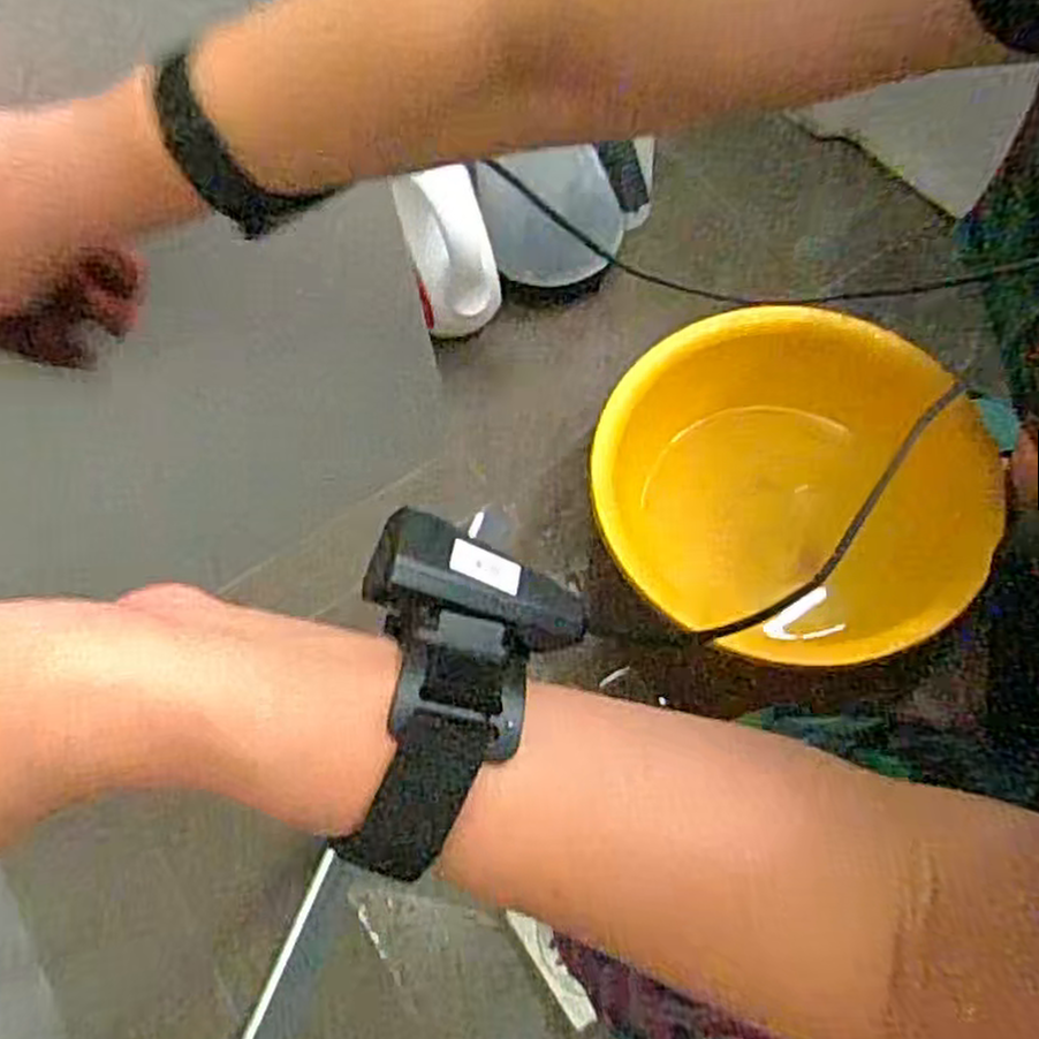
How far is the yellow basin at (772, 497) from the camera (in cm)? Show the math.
Edge pixels: (590, 486), (1005, 486)
Real size ~ 35.5 cm
Size in pixels = 1005 - 590 = 415 px
Focal length ~ 900 px
Depth = focal length * real size / size in pixels = 900 * 35.5 / 415 = 77.0 cm
